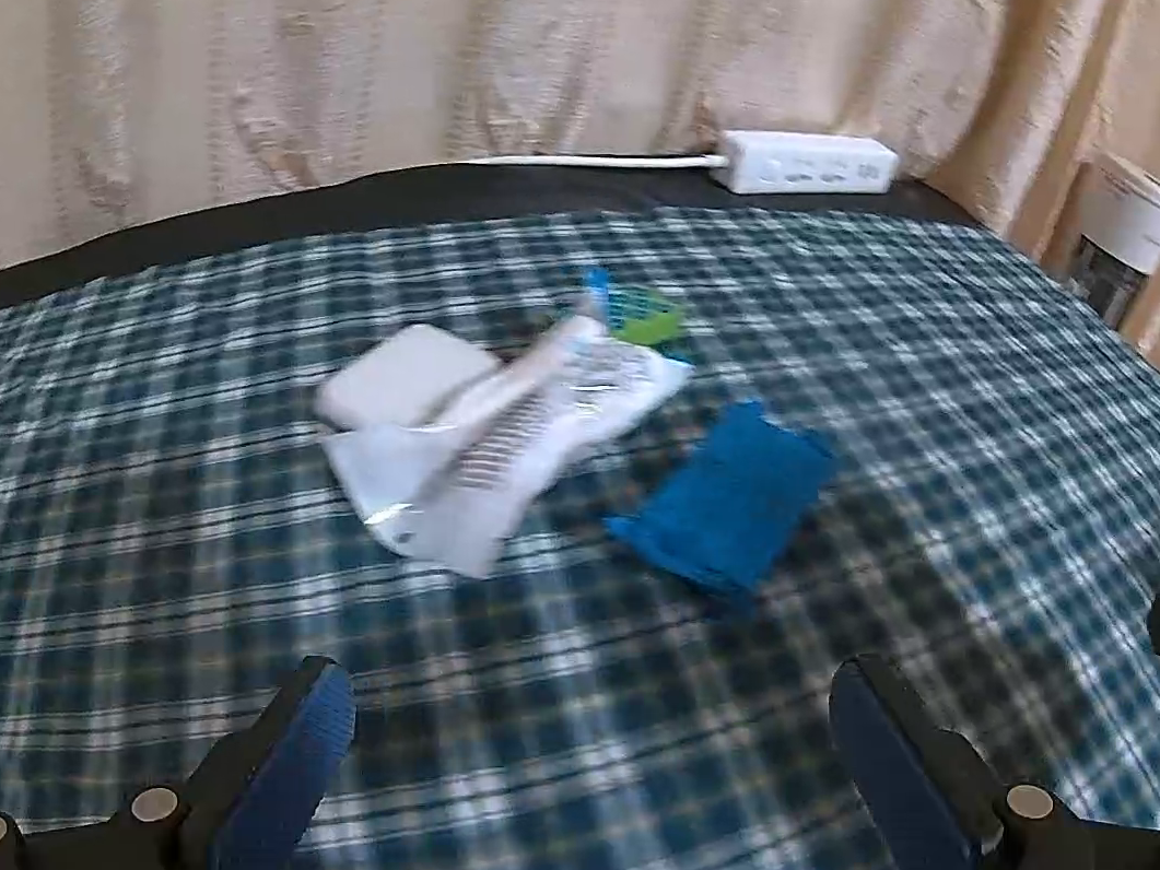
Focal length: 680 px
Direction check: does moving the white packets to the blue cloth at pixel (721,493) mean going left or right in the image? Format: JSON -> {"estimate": "right"}
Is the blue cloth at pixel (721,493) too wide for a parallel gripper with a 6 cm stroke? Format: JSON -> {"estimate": false}
